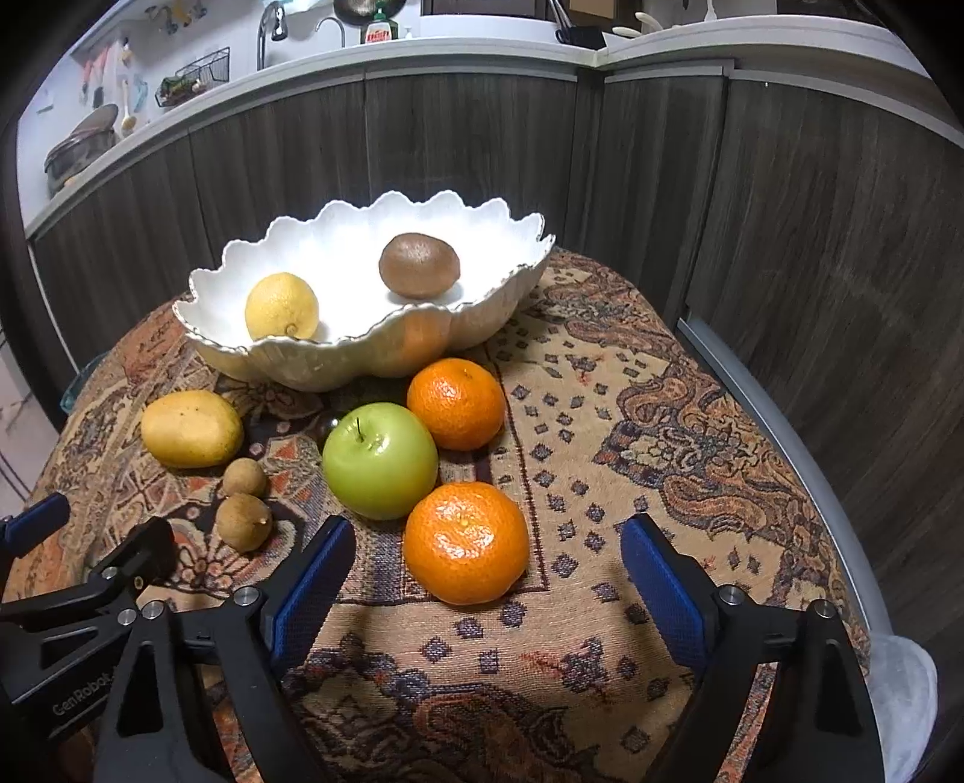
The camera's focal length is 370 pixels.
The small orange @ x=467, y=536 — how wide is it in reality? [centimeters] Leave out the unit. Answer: 4.2
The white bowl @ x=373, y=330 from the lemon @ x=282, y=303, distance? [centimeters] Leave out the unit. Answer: 10.0
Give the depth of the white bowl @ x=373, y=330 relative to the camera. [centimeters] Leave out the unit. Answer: 15.2
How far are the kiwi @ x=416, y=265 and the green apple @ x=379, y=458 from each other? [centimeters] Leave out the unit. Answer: 18.0
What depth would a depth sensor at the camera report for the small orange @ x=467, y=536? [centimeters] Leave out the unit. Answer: 11.6
